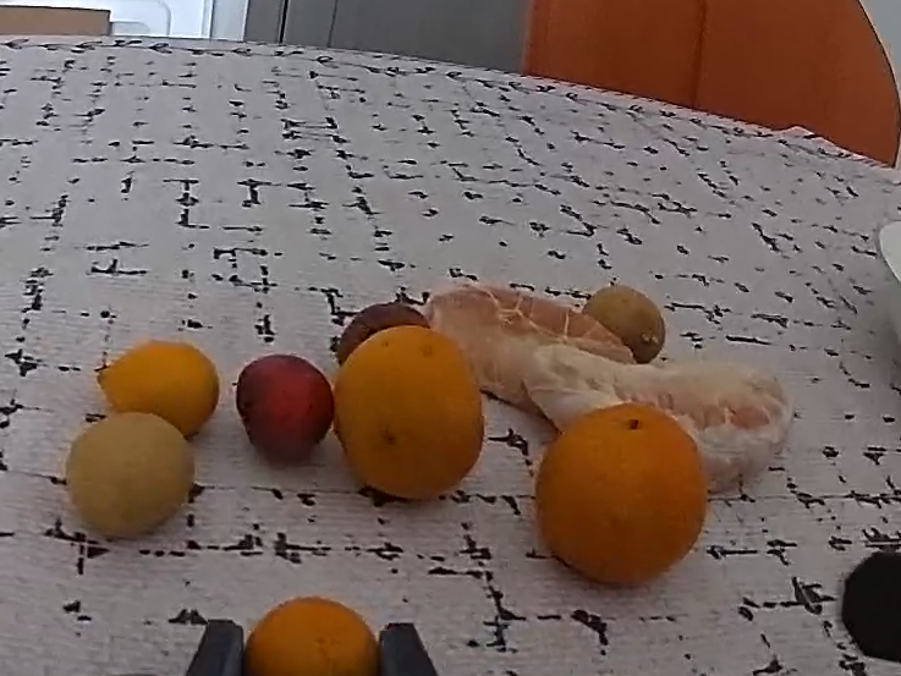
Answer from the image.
Q1. After turning the printed photo 180 degrees, which side of the red fruit at (x=280, y=394) is the small orange at (x=620, y=488) on, left or right?
A1. left

Q2. If I stand where the camera is, which way do I move my hand to go from the yellow-green fruit at (x=131, y=466) to the small orange at (x=620, y=488), right or left?
A2. right

Q3. For someone opposite the camera, to bring the red fruit at (x=280, y=394) closer to the yellow-green fruit at (x=131, y=466), should I say move it to your left or right?
A3. right

